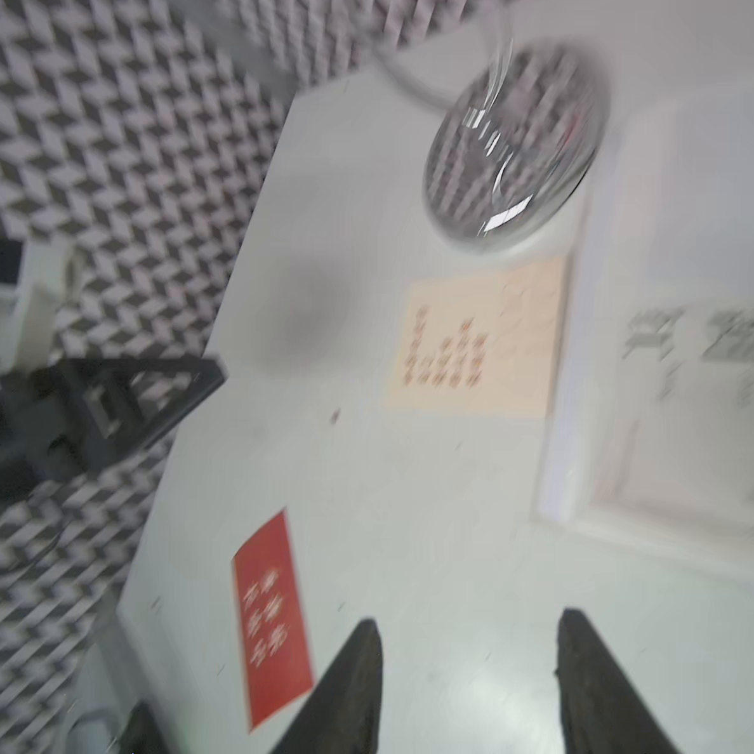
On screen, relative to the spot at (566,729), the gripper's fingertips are higher.
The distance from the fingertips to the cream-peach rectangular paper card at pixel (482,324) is 230 mm.
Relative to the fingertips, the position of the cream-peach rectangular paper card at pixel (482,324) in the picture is higher.
